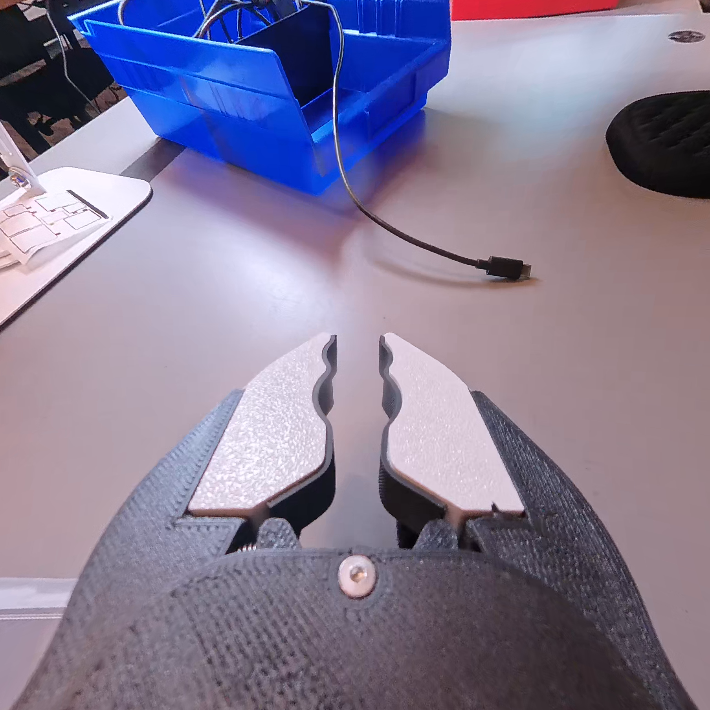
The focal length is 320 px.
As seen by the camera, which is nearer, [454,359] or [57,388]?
[454,359]

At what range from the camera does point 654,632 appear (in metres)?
0.116

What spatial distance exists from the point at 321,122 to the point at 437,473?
41.1 centimetres

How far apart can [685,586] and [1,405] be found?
377mm

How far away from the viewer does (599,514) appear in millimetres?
139

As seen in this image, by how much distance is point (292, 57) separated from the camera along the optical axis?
344 mm

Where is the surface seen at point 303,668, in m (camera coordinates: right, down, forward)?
(-0.006, 0.041, 0.040)

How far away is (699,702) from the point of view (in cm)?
10.6

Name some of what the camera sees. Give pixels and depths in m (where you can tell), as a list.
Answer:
- blue bin (235, 92): 0.246 m
- black cable (337, 117)
- grey table (226, 309): 0.232 m

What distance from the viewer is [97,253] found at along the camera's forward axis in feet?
0.932

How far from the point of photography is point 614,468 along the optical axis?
148 millimetres

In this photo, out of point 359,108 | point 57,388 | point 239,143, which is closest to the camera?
point 57,388

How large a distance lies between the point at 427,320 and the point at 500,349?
0.157 ft

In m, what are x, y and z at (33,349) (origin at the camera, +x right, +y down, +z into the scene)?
(-0.231, -0.003, 0.232)

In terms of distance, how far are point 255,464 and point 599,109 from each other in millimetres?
443

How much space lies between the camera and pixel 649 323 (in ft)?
0.606

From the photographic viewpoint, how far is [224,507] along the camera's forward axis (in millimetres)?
63

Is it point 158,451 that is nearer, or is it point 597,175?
point 158,451
